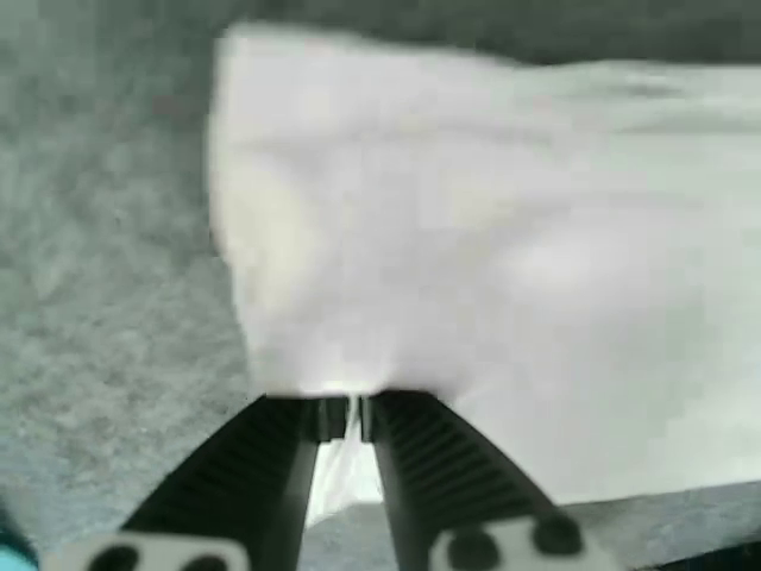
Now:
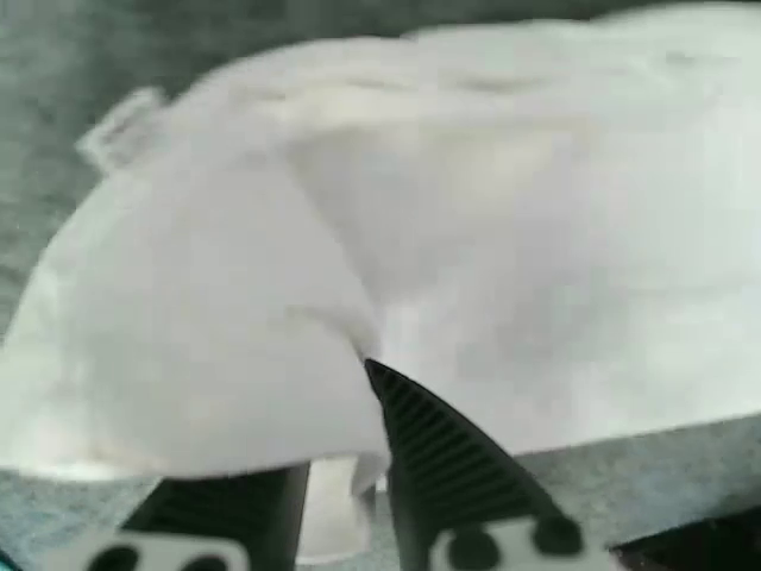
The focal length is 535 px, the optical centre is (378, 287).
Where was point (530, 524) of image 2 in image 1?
on the gripper
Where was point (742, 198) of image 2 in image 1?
out of view
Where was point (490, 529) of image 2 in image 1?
on the gripper
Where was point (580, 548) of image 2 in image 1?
on the gripper
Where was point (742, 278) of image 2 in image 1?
out of view
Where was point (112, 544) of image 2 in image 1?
on the gripper
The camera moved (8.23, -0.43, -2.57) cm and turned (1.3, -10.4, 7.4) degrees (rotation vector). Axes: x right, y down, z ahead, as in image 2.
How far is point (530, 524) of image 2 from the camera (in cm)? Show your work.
In image 1: it moves with the camera, so can't triangulate
Depth ≈ 8.9 cm
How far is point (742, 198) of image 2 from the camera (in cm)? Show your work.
In image 1: out of view, so can't triangulate
Depth ≈ 13.4 cm
